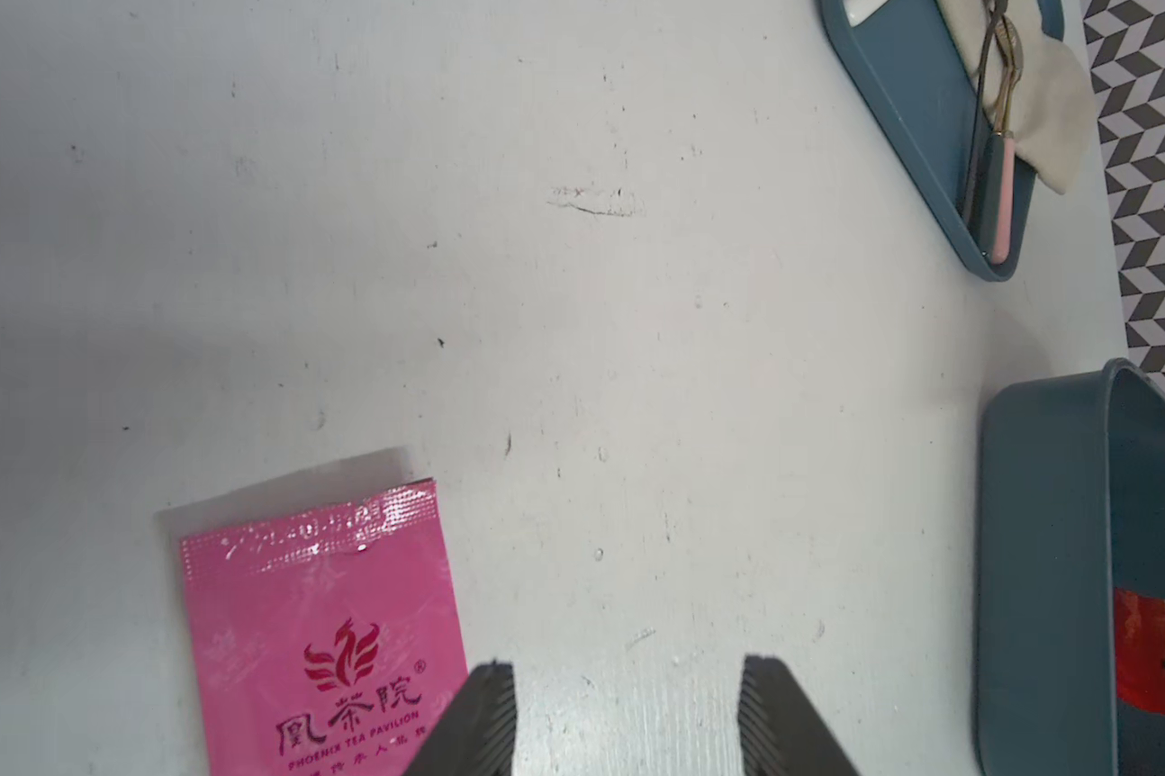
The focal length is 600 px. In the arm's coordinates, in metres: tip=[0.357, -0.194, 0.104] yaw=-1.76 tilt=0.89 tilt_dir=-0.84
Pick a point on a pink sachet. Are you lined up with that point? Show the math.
Pink sachet: at (323, 615)
Spot straight below the gripper: (393, 570)
Offset right in the picture: about -0.017 m
Offset up in the picture: about -0.007 m
Picture right, in the arm's axes = (cos(yaw), sin(yaw)) = (cos(-1.76), sin(-1.76)) = (-0.188, -0.982)
Picture up, in the arm's axes = (-sin(yaw), cos(yaw)) = (0.982, -0.188)
Move = offset right * picture right + offset up * picture up = -0.017 * (-0.188, -0.982) + (-0.007) * (0.982, -0.188) = (-0.004, 0.018) m
Target = tip + move = (0.357, -0.194) + (-0.004, 0.018) = (0.353, -0.176) m
Distance to move = sqrt((-0.004)^2 + 0.018^2) = 0.018 m
Lined up (within 0.02 m)? 0.018 < 0.02, so yes
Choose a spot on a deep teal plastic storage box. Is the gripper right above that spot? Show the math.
Deep teal plastic storage box: at (1091, 764)
Spot straight below the gripper: (393, 570)
Offset right in the picture: about 0.314 m
Offset up in the picture: about -0.107 m
Picture right, in the arm's axes = (cos(yaw), sin(yaw)) = (cos(-1.76), sin(-1.76)) = (-0.188, -0.982)
Picture up, in the arm's axes = (-sin(yaw), cos(yaw)) = (0.982, -0.188)
Move = offset right * picture right + offset up * picture up = 0.314 * (-0.188, -0.982) + (-0.107) * (0.982, -0.188) = (-0.164, -0.288) m
Target = tip + move = (0.357, -0.194) + (-0.164, -0.288) = (0.193, -0.482) m
Distance to move = sqrt((-0.164)^2 + (-0.288)^2) = 0.331 m
Lined up (within 0.02 m)? 0.331 >= 0.02, so no
